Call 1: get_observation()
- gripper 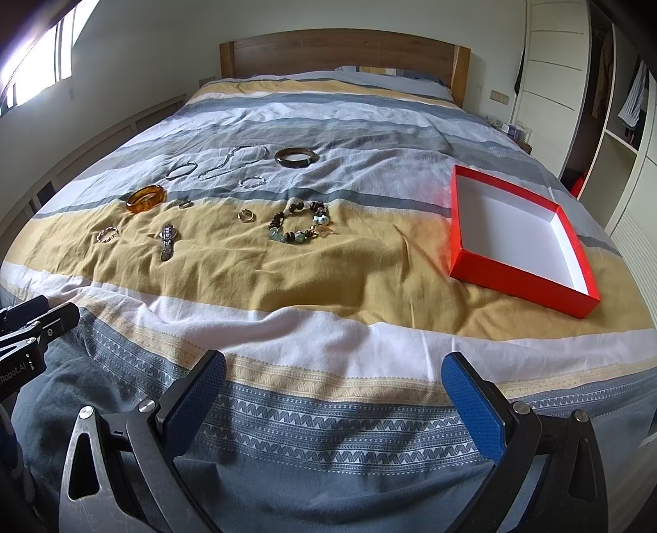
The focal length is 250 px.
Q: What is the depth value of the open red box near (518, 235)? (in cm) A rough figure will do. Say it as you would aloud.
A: twenty-eight centimetres
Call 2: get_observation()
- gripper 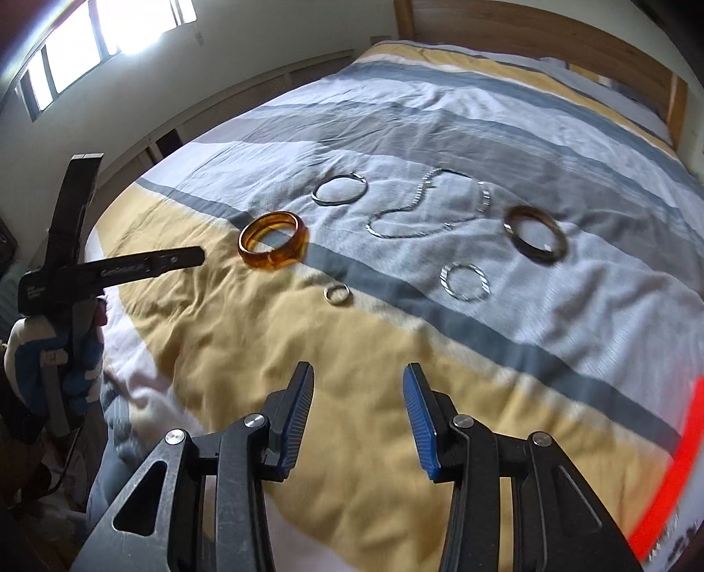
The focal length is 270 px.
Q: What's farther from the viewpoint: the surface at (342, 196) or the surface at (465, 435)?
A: the surface at (342, 196)
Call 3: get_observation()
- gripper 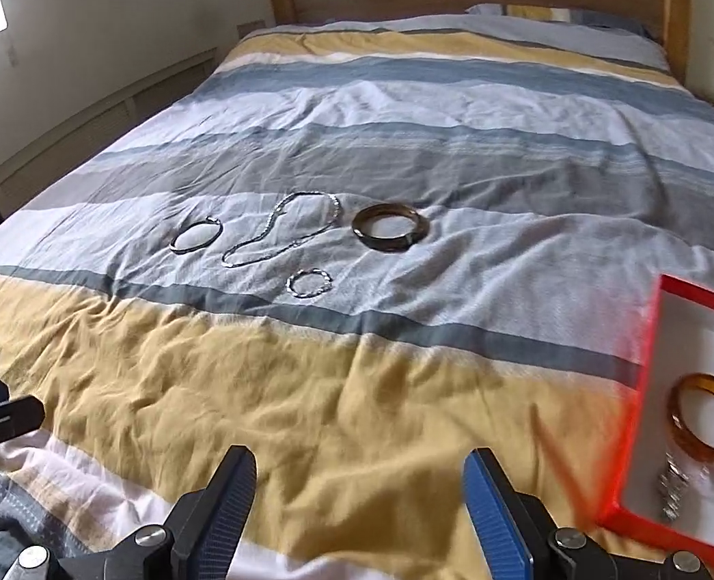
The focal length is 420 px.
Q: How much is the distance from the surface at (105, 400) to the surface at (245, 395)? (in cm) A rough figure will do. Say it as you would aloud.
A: twelve centimetres
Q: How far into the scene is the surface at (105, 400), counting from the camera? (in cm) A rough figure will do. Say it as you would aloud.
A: twenty-nine centimetres
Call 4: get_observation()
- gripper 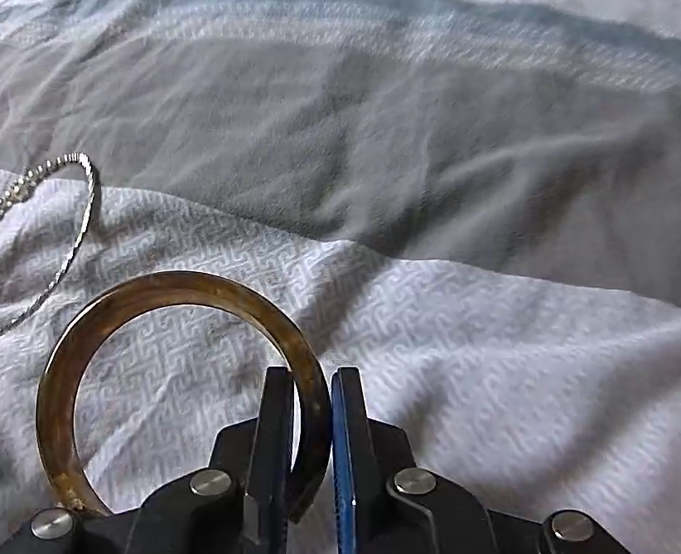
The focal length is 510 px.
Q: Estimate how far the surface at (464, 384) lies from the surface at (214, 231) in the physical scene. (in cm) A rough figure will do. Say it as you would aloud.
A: twelve centimetres
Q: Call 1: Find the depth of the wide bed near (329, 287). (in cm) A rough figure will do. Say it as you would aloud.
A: twenty-two centimetres
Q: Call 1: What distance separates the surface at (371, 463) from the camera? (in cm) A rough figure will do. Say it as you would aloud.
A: thirteen centimetres
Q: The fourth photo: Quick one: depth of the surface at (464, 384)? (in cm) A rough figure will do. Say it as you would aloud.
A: sixteen centimetres
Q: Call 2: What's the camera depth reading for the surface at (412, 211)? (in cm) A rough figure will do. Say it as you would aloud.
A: twenty-seven centimetres
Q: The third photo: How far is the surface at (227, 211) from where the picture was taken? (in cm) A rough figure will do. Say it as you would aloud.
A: fifty-two centimetres
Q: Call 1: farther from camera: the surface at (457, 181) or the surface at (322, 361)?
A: the surface at (457, 181)
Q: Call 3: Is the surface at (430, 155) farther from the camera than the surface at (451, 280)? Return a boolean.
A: true
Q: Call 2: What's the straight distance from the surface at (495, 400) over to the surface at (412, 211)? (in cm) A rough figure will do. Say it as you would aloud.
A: twenty centimetres
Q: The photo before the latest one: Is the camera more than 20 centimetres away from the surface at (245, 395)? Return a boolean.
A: true
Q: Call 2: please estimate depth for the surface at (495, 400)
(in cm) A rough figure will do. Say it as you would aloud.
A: sixteen centimetres
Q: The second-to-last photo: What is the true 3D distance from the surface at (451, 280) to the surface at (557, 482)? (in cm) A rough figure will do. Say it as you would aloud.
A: twenty centimetres
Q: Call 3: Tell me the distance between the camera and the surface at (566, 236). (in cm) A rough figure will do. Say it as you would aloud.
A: thirty-eight centimetres
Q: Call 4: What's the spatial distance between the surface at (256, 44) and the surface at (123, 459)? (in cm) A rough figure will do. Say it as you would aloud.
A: twenty-seven centimetres
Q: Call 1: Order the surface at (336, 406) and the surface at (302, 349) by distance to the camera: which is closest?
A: the surface at (336, 406)
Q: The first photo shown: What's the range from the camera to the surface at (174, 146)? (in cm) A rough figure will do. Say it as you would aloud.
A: fifty-two centimetres
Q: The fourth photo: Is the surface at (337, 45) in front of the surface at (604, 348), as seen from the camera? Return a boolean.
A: false
